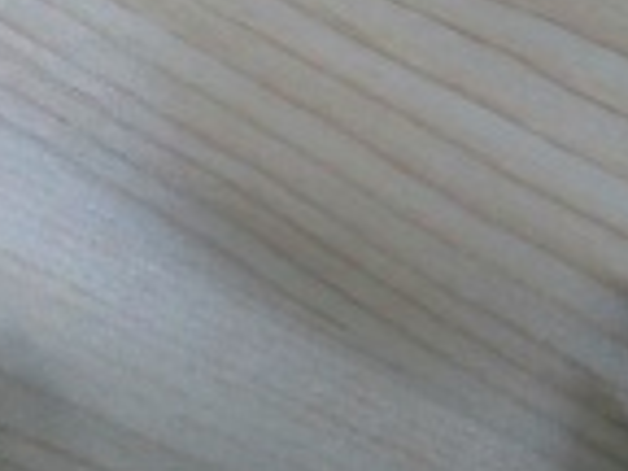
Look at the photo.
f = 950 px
**I want to know how far the surface at (x=285, y=438) is from the camera.
(A) 178 millimetres (B) 102 millimetres**
(B)

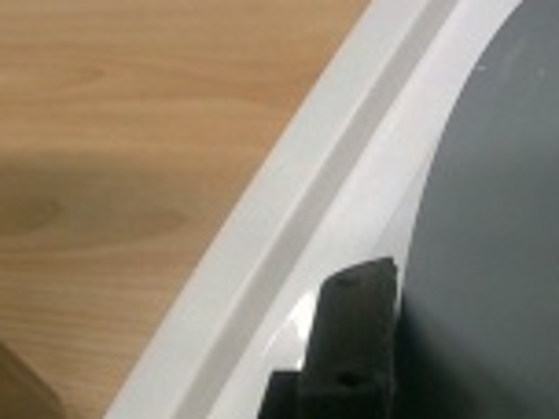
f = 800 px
**I want to know how far the surface at (x=137, y=218) is from the camera.
(A) 263 millimetres (B) 577 millimetres**
(A)

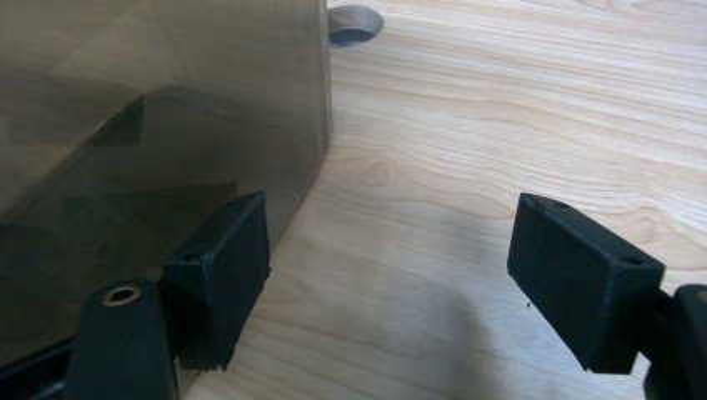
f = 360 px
**I want to know how far the surface at (x=317, y=360) is from the camera.
(A) 116 millimetres (B) 54 millimetres**
(A)

